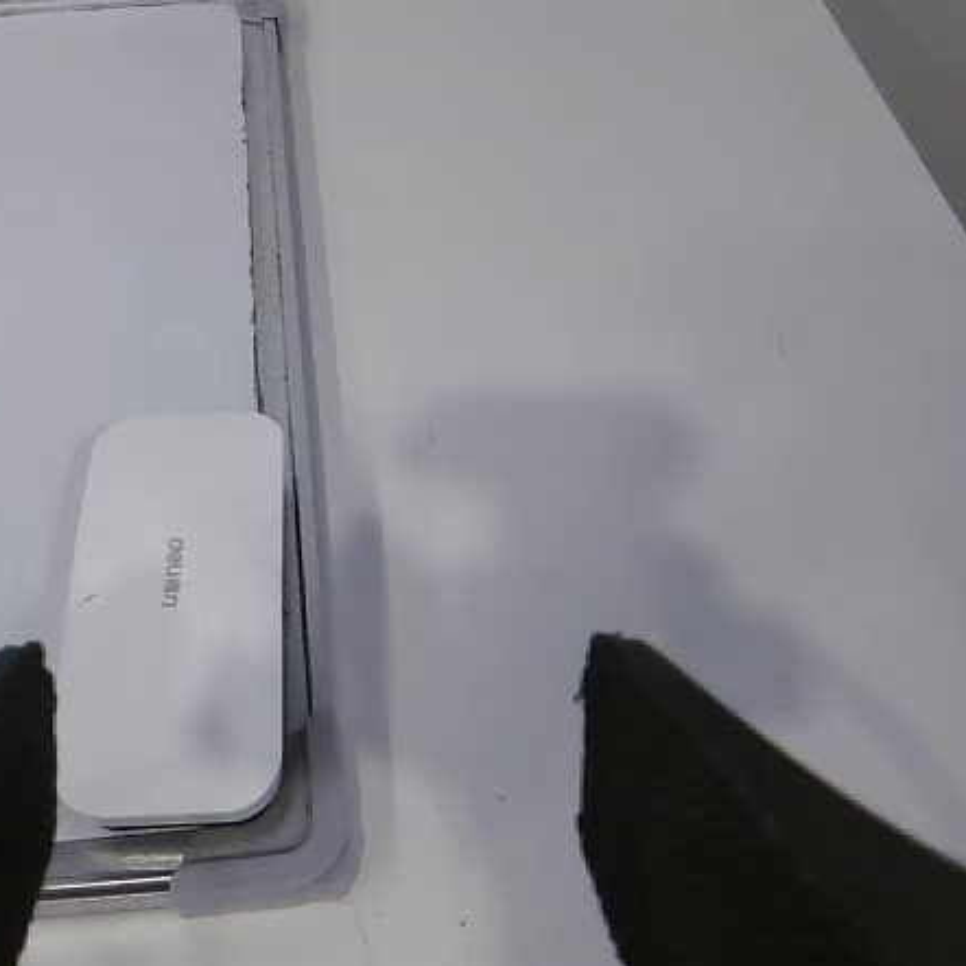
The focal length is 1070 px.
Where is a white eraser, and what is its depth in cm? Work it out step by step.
Location: (171, 731)
Edges: (66, 620), (280, 620)
Apparent size = 280 - 66 = 214 px
Actual size ≈ 6.2 cm
Distance from the camera = focal length · actual size / apparent size = 1070 · 6.2 / 214 = 31.0 cm
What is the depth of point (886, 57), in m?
0.572
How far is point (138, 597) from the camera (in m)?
0.312
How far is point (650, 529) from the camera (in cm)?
37.2
